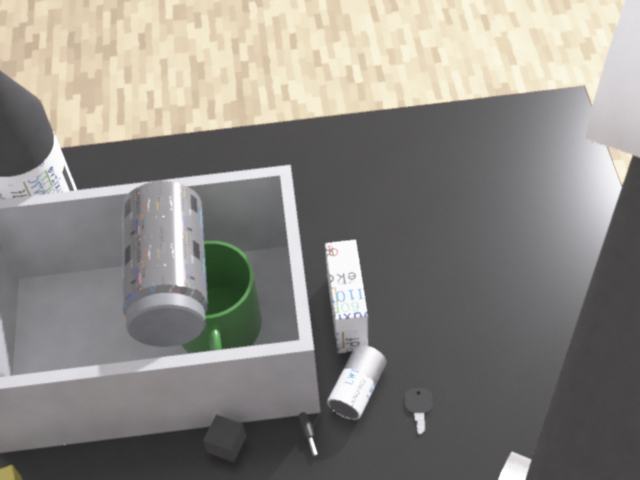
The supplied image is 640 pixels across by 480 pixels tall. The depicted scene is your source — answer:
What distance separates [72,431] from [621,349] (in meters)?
0.59

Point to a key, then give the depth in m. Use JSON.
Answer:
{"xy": [419, 405], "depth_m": 0.931}

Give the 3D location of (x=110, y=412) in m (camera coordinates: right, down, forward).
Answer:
(-0.184, 0.152, 0.887)

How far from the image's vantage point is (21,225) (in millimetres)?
962

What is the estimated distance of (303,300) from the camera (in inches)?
34.06

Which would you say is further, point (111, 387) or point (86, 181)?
point (86, 181)

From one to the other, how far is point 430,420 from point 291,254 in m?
0.20

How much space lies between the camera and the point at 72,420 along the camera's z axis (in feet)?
2.92

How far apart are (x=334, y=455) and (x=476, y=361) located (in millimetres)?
164

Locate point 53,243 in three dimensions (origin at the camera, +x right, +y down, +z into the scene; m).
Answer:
(-0.262, 0.003, 0.991)

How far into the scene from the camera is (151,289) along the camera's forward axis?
32.96 inches

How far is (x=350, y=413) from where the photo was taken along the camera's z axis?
91.8cm

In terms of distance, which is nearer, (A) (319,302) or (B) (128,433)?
(B) (128,433)

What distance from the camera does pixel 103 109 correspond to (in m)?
2.40

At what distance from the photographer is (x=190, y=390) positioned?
2.856 feet

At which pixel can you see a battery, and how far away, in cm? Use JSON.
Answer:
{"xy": [357, 382], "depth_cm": 91.5}

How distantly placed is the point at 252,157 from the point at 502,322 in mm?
334

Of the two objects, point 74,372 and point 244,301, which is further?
point 244,301

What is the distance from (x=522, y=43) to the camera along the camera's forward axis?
8.078ft
